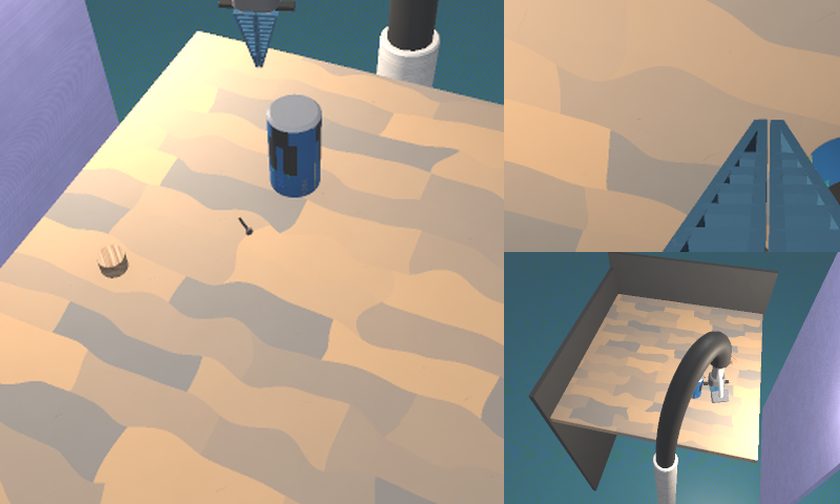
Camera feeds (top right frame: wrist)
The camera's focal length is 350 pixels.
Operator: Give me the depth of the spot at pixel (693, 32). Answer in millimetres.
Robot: About 205 millimetres.
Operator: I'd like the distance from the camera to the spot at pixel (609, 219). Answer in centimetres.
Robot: The spot at pixel (609, 219) sits about 31.0 centimetres away.
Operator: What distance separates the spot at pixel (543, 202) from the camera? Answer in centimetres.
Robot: The spot at pixel (543, 202) sits about 31.6 centimetres away.
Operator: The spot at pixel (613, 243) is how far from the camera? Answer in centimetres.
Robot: It's roughly 32.4 centimetres from the lens.
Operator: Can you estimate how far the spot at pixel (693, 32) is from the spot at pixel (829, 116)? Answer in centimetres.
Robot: Approximately 10.2 centimetres.
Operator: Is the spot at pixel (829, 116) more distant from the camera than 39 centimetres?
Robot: no
